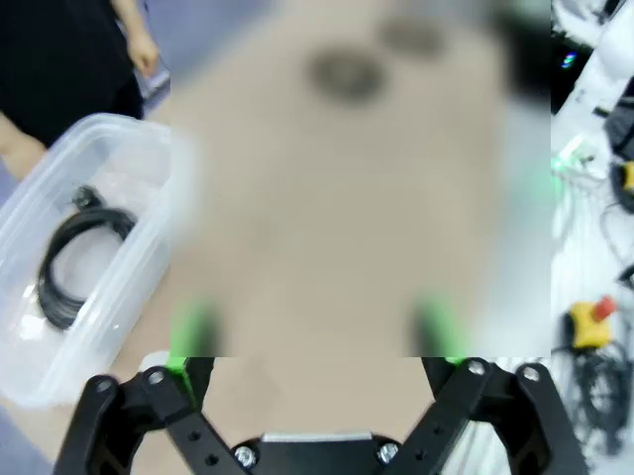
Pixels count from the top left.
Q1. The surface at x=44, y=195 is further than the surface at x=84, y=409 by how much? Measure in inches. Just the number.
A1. 11.5

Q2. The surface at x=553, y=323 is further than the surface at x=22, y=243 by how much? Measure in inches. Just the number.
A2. 7.7

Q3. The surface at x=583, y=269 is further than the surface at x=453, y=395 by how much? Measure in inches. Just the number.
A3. 20.4

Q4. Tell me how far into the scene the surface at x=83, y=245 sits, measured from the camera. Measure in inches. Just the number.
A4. 16.2

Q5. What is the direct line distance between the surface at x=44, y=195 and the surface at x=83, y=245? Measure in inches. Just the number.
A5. 3.5

